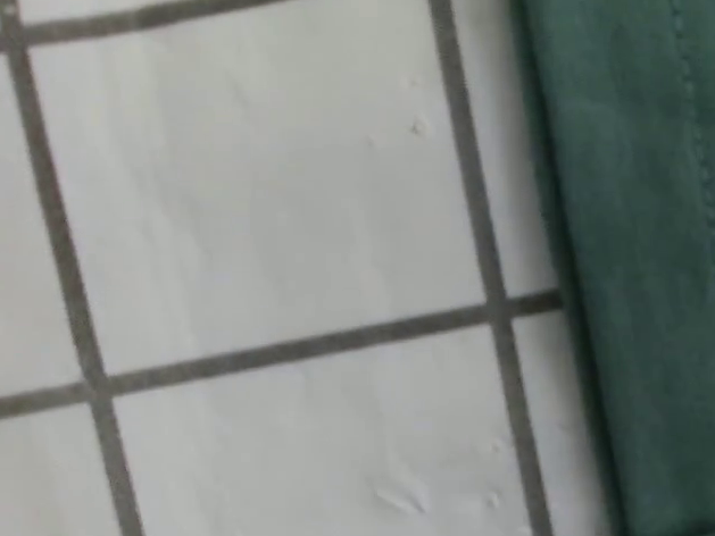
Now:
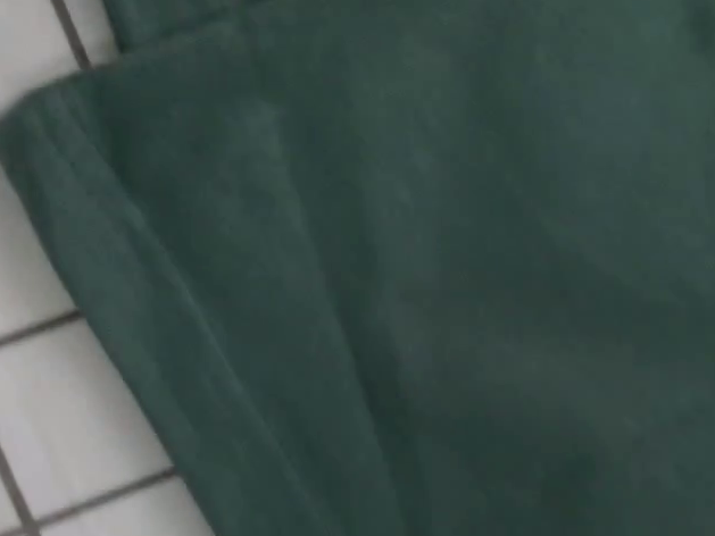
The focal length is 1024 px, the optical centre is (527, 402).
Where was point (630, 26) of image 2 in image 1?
out of view
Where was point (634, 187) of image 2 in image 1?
out of view
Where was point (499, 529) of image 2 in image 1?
out of view
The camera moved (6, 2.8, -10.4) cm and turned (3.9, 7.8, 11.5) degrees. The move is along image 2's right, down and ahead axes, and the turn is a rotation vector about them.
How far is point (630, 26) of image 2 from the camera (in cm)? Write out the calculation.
In image 1: out of view, so can't triangulate
Depth by eye ≈ 22.6 cm
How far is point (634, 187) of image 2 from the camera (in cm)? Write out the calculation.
In image 1: out of view, so can't triangulate
Depth by eye ≈ 23.2 cm
